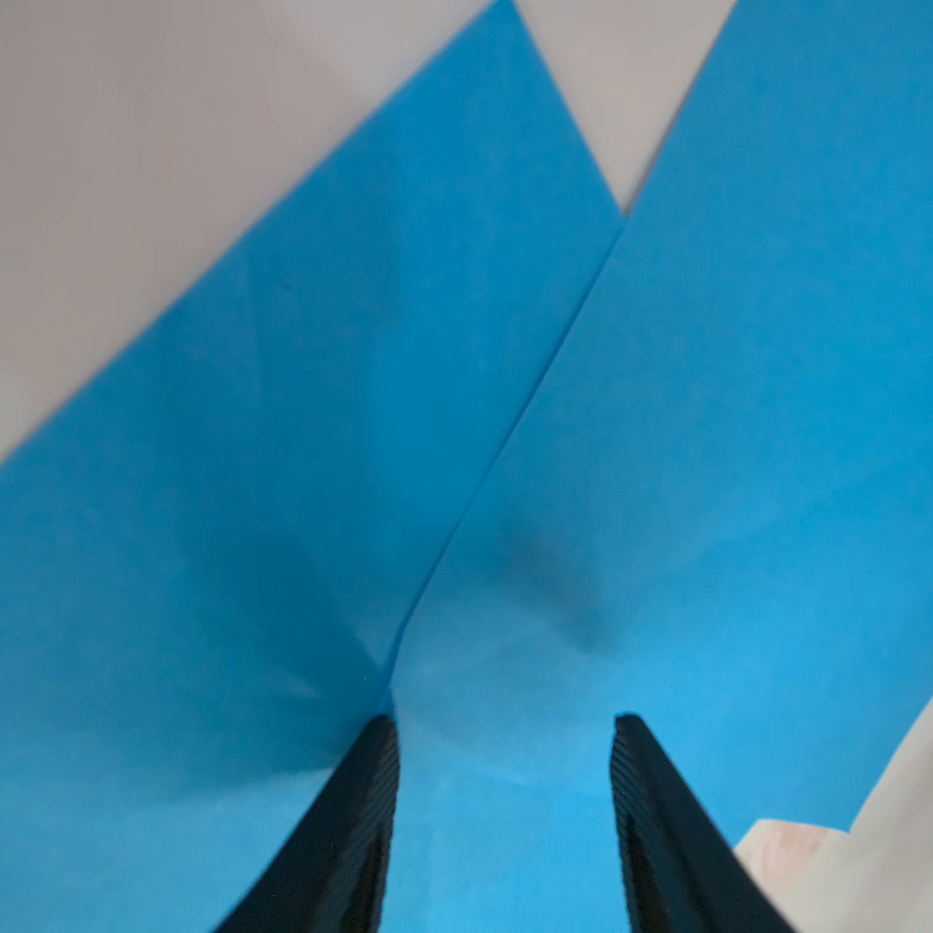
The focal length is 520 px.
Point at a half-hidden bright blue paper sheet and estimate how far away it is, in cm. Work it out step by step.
Position in the image: (68, 721)
Edges: (77, 394), (374, 710)
Size in pixels = √((374 − 77)² + (710 − 394)²) = 434 px
True size ≈ 6.3 cm
Depth = focal length × true size / size in pixels = 520 × 6.3 / 434 = 7.5 cm
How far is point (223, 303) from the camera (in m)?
0.066
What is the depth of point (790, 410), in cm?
10.5
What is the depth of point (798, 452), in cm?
10.9
